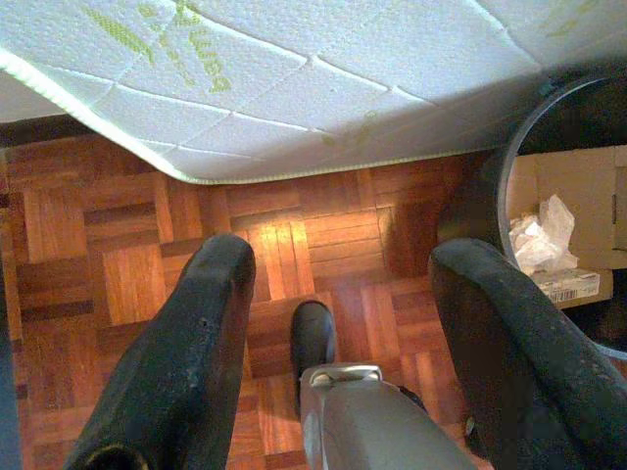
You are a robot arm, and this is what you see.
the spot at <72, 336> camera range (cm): 66
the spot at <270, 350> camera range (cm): 66
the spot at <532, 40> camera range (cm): 31
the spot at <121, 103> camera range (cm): 30
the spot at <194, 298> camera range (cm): 7
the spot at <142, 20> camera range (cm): 22
